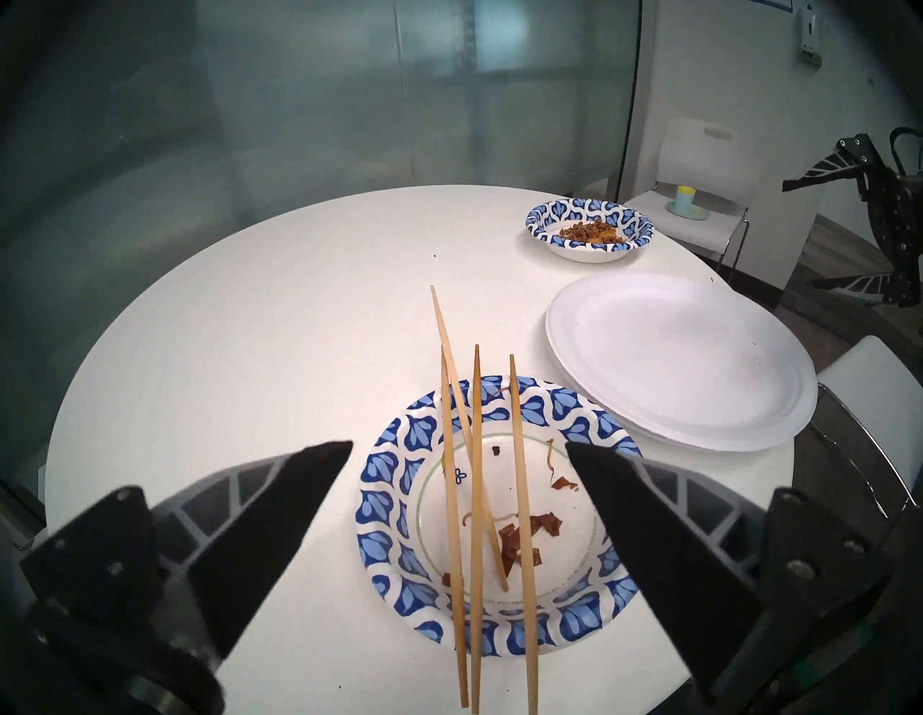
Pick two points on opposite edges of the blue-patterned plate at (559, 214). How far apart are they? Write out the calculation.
True size ~ 17.1 cm
Edge pixels: (526, 226), (652, 235)
Size in pixels = sqrt((652 - 526)**2 + (235 - 226)**2) = 126 px
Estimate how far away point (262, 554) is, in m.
0.07
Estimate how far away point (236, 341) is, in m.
0.39
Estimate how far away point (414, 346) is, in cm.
37.1
